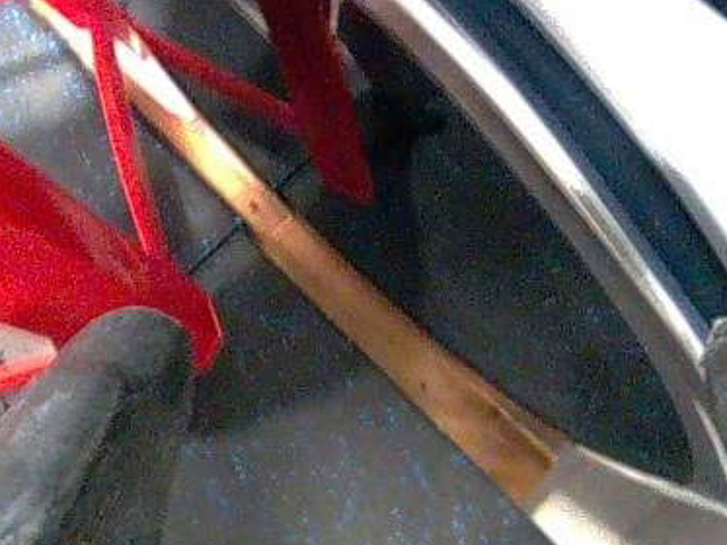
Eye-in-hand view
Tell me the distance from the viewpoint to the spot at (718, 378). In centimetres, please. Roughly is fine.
10
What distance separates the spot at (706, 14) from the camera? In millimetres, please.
153
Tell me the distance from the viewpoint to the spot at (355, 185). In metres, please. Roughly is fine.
0.61
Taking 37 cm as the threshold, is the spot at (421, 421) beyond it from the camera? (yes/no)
yes
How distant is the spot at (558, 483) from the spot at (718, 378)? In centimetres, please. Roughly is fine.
76
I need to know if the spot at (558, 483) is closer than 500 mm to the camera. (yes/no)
no
